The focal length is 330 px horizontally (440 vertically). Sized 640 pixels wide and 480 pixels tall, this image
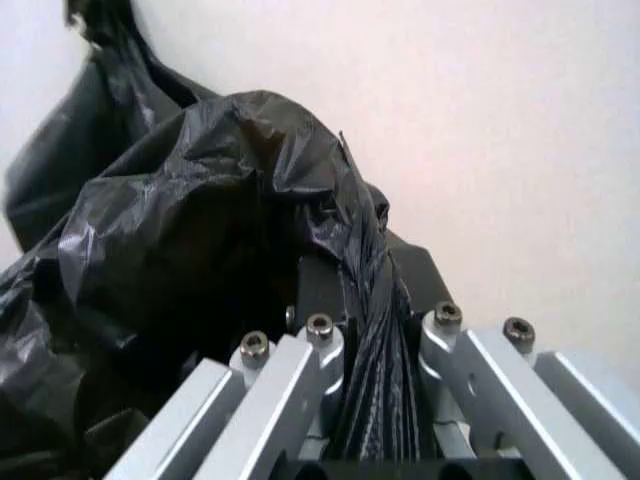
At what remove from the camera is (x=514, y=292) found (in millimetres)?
412

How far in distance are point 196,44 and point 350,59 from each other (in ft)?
0.602

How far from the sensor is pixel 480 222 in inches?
15.54

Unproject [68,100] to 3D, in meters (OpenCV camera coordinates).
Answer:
(-0.280, -0.120, 0.364)

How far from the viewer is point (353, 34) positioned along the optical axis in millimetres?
360

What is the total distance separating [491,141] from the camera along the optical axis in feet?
1.212

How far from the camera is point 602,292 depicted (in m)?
0.397

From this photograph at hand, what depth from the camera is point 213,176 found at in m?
0.120

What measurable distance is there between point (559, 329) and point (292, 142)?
0.460 meters

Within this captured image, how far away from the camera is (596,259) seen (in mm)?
387

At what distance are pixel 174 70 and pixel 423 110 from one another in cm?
30.1

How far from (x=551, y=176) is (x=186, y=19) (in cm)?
44.7

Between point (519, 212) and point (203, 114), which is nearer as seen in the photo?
point (203, 114)

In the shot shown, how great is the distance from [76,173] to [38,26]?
162 millimetres

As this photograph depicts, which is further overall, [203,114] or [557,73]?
[557,73]

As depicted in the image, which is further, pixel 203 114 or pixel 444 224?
pixel 444 224

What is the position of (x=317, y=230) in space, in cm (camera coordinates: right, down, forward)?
(0.1, -0.3, 10.3)

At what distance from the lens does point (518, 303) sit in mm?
414

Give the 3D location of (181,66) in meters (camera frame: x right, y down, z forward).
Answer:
(-0.163, -0.160, 0.392)

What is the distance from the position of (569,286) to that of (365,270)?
42.5 cm

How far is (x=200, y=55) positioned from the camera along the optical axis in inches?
15.21
